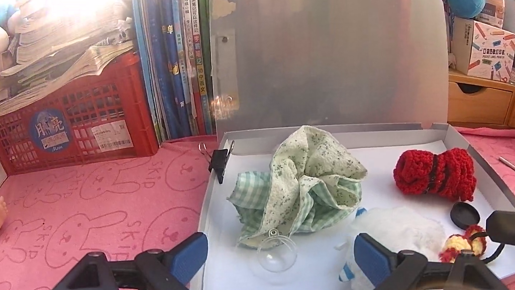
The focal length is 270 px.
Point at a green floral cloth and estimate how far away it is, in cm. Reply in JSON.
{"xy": [311, 189], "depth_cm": 21.9}
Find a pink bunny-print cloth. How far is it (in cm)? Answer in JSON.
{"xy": [126, 207], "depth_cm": 26.1}
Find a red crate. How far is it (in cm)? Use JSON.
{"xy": [54, 132], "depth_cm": 30.8}
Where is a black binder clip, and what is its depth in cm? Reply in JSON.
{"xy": [219, 160], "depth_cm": 26.3}
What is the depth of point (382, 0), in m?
0.28
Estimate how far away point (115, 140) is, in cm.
33.1
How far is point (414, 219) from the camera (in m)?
0.18
